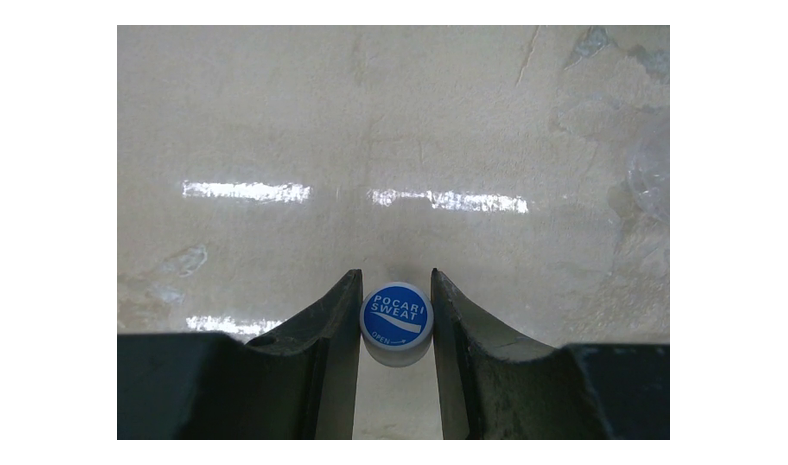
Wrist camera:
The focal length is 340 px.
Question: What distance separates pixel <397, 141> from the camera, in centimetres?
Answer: 18 cm.

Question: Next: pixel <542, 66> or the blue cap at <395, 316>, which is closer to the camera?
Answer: The blue cap at <395, 316>.

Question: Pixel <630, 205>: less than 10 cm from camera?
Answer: No.

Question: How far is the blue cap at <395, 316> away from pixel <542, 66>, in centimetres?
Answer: 15 cm.

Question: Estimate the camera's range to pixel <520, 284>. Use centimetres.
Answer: 18 cm.

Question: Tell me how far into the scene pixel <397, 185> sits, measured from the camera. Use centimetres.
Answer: 18 cm.

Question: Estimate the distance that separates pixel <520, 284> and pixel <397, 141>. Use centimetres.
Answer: 10 cm.

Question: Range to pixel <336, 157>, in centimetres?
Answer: 18 cm.

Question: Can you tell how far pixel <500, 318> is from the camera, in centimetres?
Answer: 18 cm.

